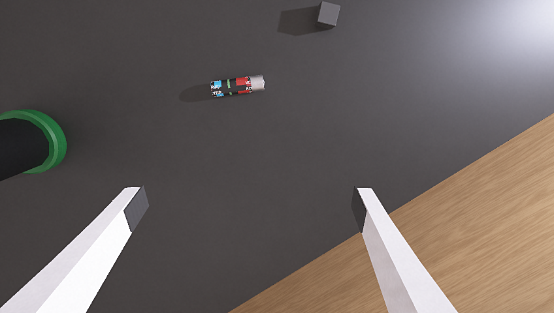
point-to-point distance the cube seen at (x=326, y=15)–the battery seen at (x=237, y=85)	5.7 inches
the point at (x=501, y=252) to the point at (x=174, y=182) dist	23.0 inches
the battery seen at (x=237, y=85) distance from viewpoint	14.5 inches
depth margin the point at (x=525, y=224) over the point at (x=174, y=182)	3.7 inches
